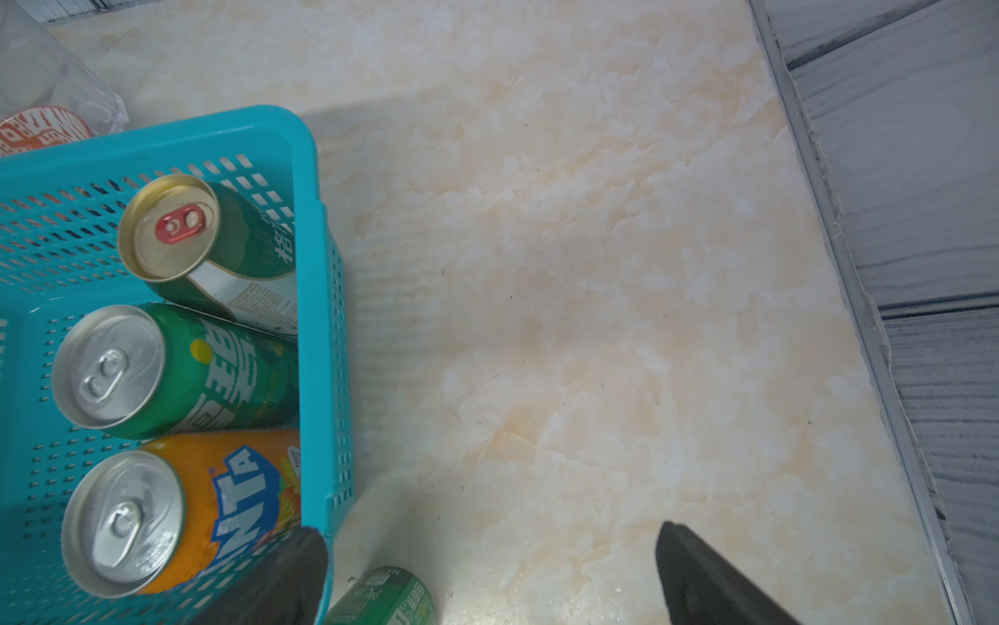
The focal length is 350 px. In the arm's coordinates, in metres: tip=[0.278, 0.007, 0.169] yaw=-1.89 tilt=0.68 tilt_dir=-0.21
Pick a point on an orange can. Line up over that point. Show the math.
Orange can: pixel (185, 502)
Going straight down, the gripper lands at: (513, 457)
Error right in the image: about -0.138 m
Error up in the image: about -0.007 m
Image right, in the arm's axes = (cos(yaw), sin(yaw)) = (cos(-1.89), sin(-1.89)) = (-0.314, -0.949)
Image up, in the arm's axes = (-sin(yaw), cos(yaw)) = (0.949, -0.314)
Move = error right * image right + error up * image up = -0.138 * (-0.314, -0.949) + (-0.007) * (0.949, -0.314) = (0.037, 0.133) m
Target = tip + move = (0.278, 0.007) + (0.037, 0.133) = (0.315, 0.140) m
Distance to move = sqrt(0.037^2 + 0.133^2) = 0.138 m
Lined up before the move (within 0.02 m)? 0.138 >= 0.02, so no
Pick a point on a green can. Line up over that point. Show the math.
Green can: pixel (157, 370)
Going straight down, the gripper lands at: (513, 457)
Error right in the image: about -0.160 m
Error up in the image: about 0.046 m
Image right, in the arm's axes = (cos(yaw), sin(yaw)) = (cos(-1.89), sin(-1.89)) = (-0.314, -0.949)
Image up, in the arm's axes = (-sin(yaw), cos(yaw)) = (0.949, -0.314)
Move = error right * image right + error up * image up = -0.160 * (-0.314, -0.949) + 0.046 * (0.949, -0.314) = (0.094, 0.137) m
Target = tip + move = (0.278, 0.007) + (0.094, 0.137) = (0.372, 0.144) m
Distance to move = sqrt(0.094^2 + 0.137^2) = 0.166 m
Lined up before the move (within 0.02 m)? 0.166 >= 0.02, so no
